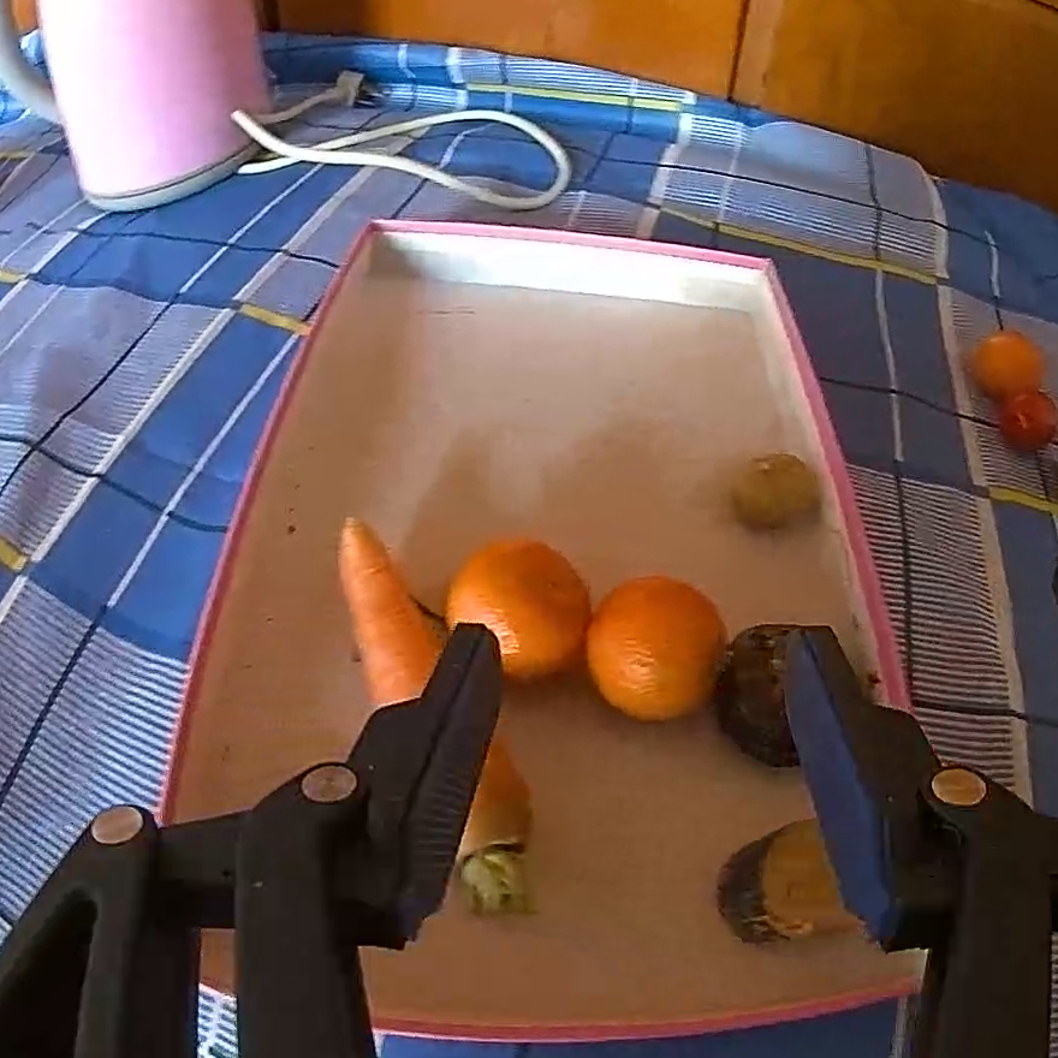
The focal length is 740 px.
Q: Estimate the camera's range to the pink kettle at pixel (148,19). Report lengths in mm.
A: 295 millimeters
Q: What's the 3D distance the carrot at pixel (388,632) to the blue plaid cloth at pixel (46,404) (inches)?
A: 8.5 inches
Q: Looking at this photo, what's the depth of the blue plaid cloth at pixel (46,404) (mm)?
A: 247 millimeters
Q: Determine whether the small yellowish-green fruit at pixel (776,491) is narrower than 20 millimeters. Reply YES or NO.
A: NO
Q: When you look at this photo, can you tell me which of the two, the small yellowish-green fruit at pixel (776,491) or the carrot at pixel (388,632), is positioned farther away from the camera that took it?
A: the small yellowish-green fruit
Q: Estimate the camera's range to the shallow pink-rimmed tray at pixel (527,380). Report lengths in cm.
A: 29.2 centimeters
